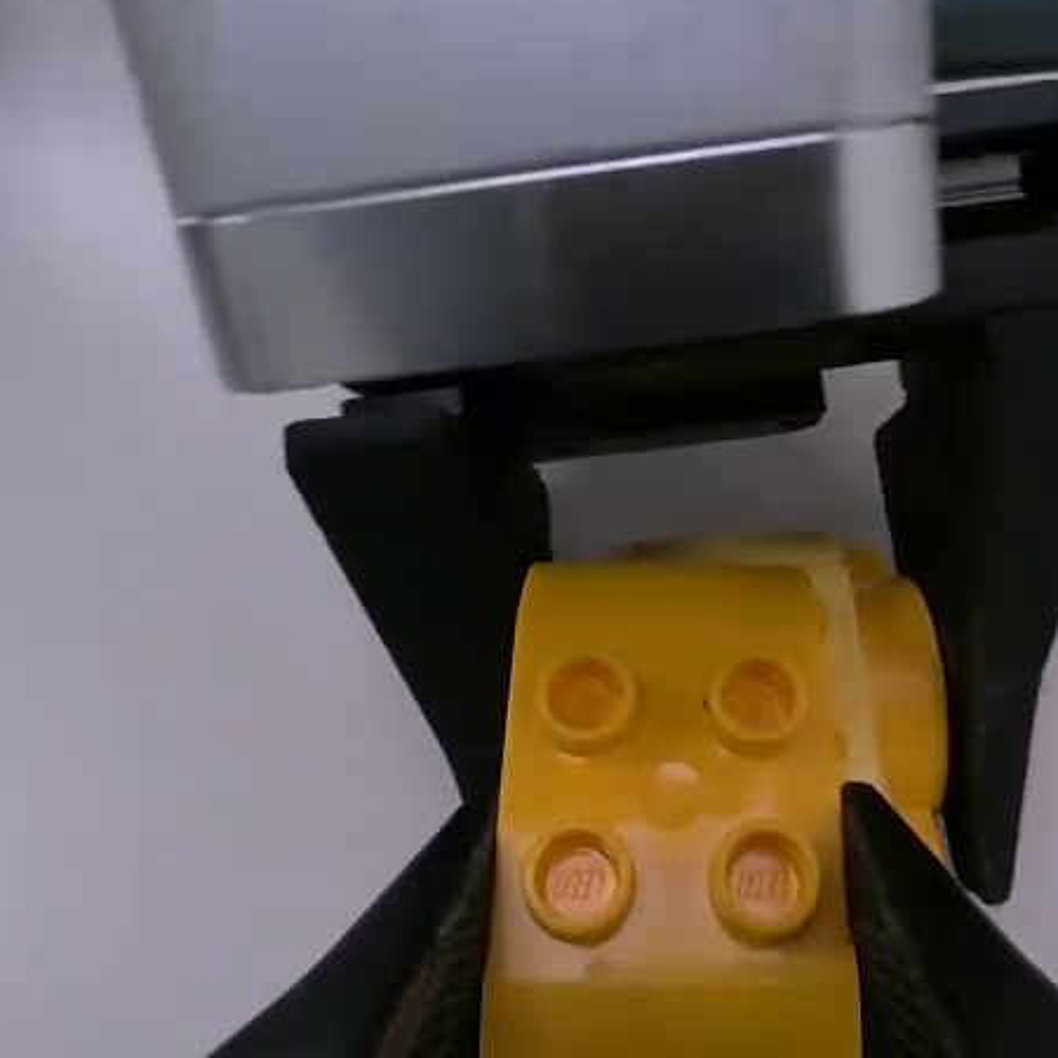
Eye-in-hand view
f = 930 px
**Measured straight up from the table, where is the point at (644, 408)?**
approximately 6.0 cm

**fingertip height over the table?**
approximately 5.2 cm

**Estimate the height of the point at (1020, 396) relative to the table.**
approximately 7.2 cm

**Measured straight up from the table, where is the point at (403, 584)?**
approximately 5.2 cm

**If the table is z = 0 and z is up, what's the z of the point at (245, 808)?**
approximately 0.0 cm

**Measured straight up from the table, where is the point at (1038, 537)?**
approximately 5.7 cm

